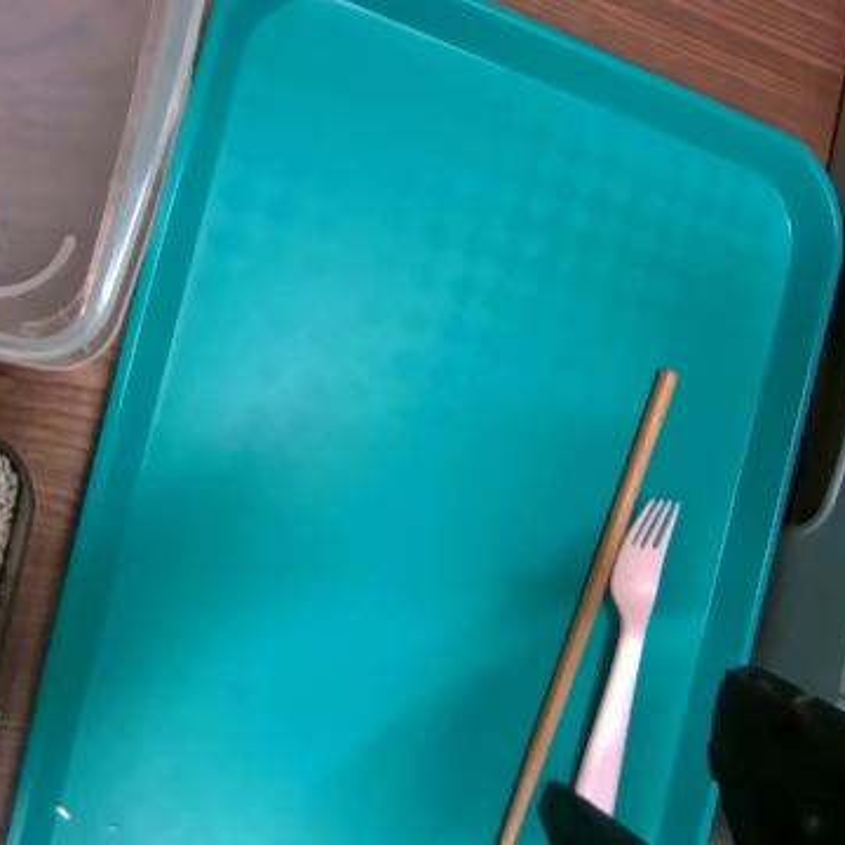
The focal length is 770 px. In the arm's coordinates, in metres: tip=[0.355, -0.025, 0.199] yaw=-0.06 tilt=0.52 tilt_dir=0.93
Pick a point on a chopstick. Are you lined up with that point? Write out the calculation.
Chopstick: at (602, 566)
Where the gripper would land: (189, 496)
Offset right in the picture ≈ 0.178 m
Offset up in the picture ≈ -0.035 m
Picture right, in the arm's axes = (cos(yaw), sin(yaw)) = (cos(-0.06), sin(-0.06)) = (0.998, -0.060)
Picture up, in the arm's axes = (-sin(yaw), cos(yaw)) = (0.060, 0.998)
Move = offset right × picture right + offset up × picture up = 0.178 × (0.998, -0.060) + (-0.035) × (0.060, 0.998) = (0.176, -0.046) m
New position = tip + move = (0.355, -0.025) + (0.176, -0.046) = (0.531, -0.071) m
Distance to move = √(0.176² + (-0.046)²) = 0.182 m
Lined up (within 0.02 m)? 0.182 ≥ 0.02, so no
